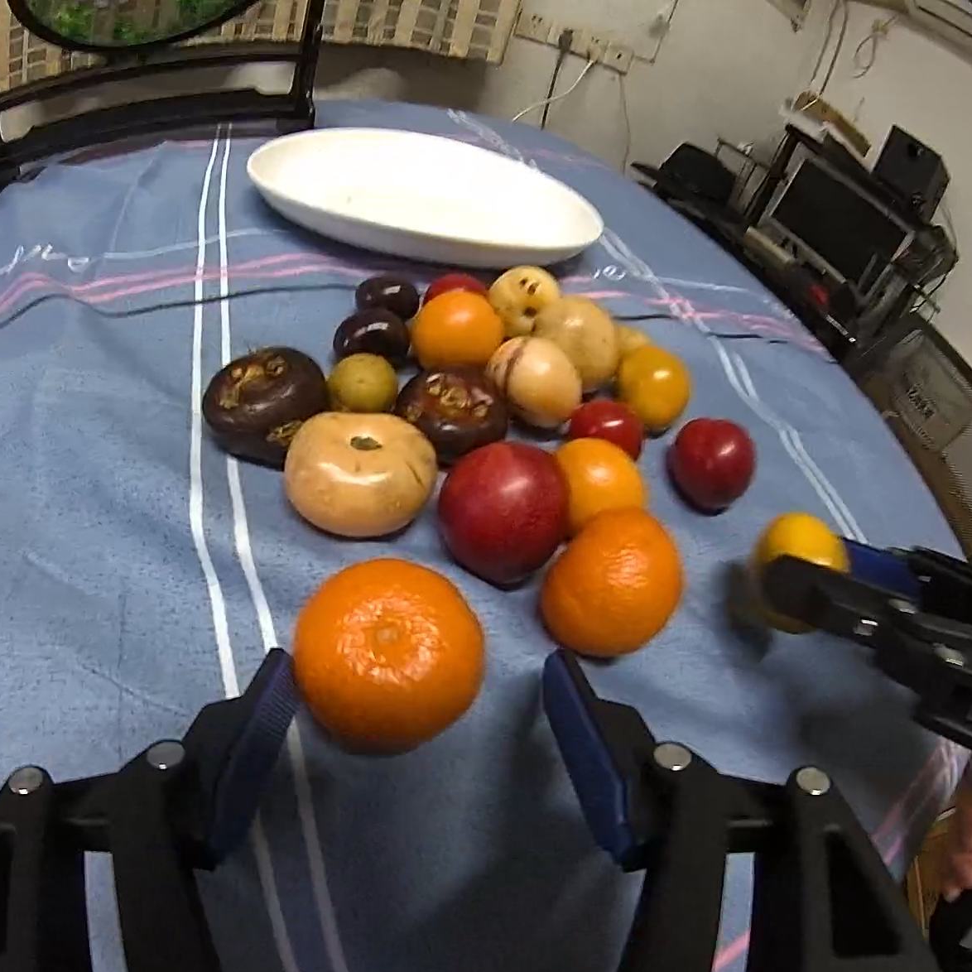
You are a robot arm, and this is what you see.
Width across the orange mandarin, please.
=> 0.043 metres
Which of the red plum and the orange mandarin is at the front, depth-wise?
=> The orange mandarin
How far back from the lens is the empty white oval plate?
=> 0.329 metres
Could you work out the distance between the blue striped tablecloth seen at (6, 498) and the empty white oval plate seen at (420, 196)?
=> 0.342 metres
